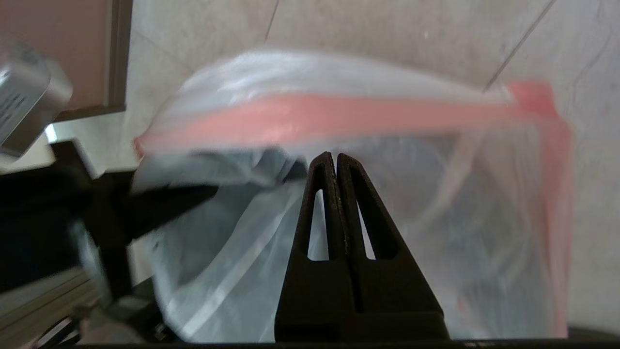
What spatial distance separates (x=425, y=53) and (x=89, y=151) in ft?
2.967

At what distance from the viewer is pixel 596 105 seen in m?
0.320

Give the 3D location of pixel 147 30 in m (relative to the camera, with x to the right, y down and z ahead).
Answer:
(-0.316, -0.277, 0.603)

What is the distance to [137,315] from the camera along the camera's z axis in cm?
48.3

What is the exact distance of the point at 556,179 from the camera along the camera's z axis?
347 millimetres

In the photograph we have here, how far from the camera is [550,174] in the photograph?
34.6cm

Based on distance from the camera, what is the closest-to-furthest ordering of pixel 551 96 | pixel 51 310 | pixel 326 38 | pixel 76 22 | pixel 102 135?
pixel 551 96
pixel 326 38
pixel 76 22
pixel 102 135
pixel 51 310

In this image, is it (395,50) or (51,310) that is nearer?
(395,50)

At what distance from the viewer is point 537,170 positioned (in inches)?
13.58

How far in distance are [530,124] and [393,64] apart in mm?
173

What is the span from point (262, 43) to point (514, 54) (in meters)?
0.342

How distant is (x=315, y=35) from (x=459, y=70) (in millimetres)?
200

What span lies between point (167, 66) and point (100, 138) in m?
0.355

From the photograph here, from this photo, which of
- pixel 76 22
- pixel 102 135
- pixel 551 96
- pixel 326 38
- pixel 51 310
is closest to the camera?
pixel 551 96

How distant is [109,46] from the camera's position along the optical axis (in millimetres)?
618

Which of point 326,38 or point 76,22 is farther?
point 76,22

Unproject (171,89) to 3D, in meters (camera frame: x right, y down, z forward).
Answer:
(-0.280, -0.169, 0.626)

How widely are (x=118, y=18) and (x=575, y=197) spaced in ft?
2.566

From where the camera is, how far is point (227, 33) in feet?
1.693

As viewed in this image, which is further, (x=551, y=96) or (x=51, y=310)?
(x=51, y=310)

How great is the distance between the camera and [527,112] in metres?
0.349

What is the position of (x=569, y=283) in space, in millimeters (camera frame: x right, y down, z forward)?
(320, 136, 385)

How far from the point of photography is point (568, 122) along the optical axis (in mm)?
335
